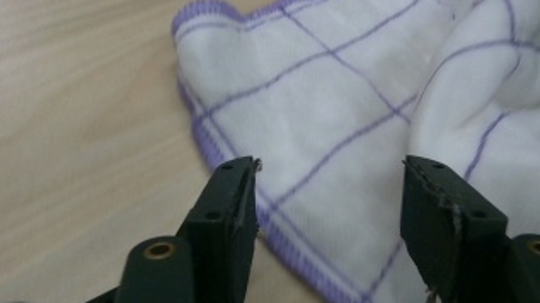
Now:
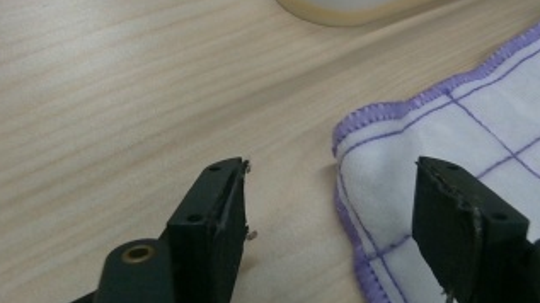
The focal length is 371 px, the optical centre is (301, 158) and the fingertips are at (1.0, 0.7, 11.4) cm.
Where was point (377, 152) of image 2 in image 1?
[212, 36]
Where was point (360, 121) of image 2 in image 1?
[200, 12]
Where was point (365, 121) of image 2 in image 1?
[205, 12]
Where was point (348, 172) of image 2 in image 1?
[182, 49]
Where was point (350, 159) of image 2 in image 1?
[185, 39]
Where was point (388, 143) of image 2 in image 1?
[224, 33]
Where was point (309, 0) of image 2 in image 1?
out of view
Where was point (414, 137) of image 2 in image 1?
[250, 38]
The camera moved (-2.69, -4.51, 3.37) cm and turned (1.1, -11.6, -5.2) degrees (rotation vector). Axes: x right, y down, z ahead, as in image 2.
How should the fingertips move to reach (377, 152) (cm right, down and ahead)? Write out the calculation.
In image 1: (212, 36)
Lens distortion: small
With the camera's turn undone = (212, 36) rotated by (-1.1, 11.6, 5.2) degrees = (300, 43)
Shift in y = 43 − 152 = -109 px
Pixels from centre = 43 − 158 = -115 px
Depth = (focal length × move down − pixels from centre × move ahead) ÷ shift = (371 × (-4.51) − (-115) × 3.37) ÷ (-109) = (-1673.21 − (-387.55)) ÷ (-109) = -1285.66 ÷ (-109) = 11.8 cm
Right of the camera = (x − centre x) × depth ÷ focal length = (377 − 301) × 11.8 ÷ 371 = 2.4 cm
Down from the camera = (y − centre y) × depth ÷ focal length = (152 − 158) × 11.8 ÷ 371 = -0.2 cm
From the fingertips = (right, down, depth) − fingertips = (2.4, -0.2, 11.8) − (1.0, 0.7, 11.4) = (1.4, -0.9, 0.4) cm
Would the fingertips close on that exact spot? maybe
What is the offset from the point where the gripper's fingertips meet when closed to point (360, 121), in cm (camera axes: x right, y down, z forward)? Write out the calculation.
In image 1: (200, 12)
Lens distortion: small
With the camera's turn undone = (200, 12) rotated by (-1.1, 11.6, 5.2) degrees = (290, 19)
Shift in y = 19 − 121 = -102 px
Pixels from centre = 19 − 158 = -139 px
Depth = (focal length × move down − pixels from centre × move ahead) ÷ shift = (371 × (-4.51) − (-139) × 3.37) ÷ (-102) = (-1673.21 − (-468.43)) ÷ (-102) = -1204.78 ÷ (-102) = 11.8 cm
Right of the camera = (x − centre x) × depth ÷ focal length = (360 − 301) × 11.8 ÷ 371 = 1.9 cm
Down from the camera = (y − centre y) × depth ÷ focal length = (121 − 158) × 11.8 ÷ 371 = -1.2 cm
From the fingertips = (right, down, depth) − fingertips = (1.9, -1.2, 11.8) − (1.0, 0.7, 11.4) = (0.9, -1.9, 0.4) cm
Would the fingertips close on that exact spot? maybe
